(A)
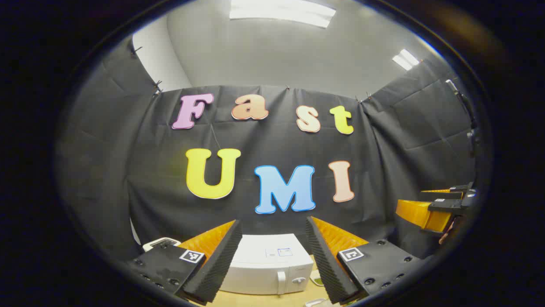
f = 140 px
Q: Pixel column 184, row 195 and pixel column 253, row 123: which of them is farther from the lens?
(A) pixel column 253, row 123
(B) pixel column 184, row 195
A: A
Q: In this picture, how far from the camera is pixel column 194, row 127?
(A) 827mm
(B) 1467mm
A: A
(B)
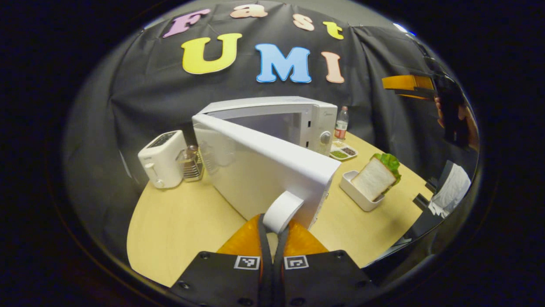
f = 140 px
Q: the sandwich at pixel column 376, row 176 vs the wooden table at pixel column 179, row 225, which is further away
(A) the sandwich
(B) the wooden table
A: A
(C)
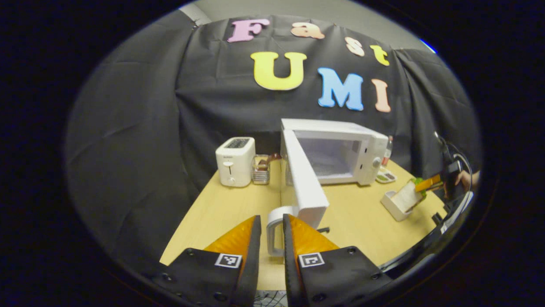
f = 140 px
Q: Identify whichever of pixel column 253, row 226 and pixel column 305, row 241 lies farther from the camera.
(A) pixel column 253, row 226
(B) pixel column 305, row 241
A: A
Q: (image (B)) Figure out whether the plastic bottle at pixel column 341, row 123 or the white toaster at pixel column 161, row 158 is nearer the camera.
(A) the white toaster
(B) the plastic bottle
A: A
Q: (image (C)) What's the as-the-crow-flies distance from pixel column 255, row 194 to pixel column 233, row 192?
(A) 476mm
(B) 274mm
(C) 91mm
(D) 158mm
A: C
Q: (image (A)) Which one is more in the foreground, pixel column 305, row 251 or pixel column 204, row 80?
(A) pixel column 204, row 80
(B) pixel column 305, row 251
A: B
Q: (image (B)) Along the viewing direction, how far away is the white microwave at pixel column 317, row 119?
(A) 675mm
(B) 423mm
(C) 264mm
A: B
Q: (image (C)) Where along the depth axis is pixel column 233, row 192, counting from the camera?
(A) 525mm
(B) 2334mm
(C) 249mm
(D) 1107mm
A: A
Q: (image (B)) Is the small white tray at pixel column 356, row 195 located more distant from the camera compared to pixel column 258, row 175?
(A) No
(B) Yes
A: B
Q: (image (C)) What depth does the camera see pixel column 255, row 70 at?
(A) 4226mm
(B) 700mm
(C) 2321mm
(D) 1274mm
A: B
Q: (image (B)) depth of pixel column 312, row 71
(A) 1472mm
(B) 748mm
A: B
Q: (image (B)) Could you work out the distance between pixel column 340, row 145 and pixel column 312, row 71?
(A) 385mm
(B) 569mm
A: B
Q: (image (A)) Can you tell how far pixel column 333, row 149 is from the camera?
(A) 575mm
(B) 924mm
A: B
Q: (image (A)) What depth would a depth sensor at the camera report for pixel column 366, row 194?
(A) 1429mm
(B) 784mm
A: B
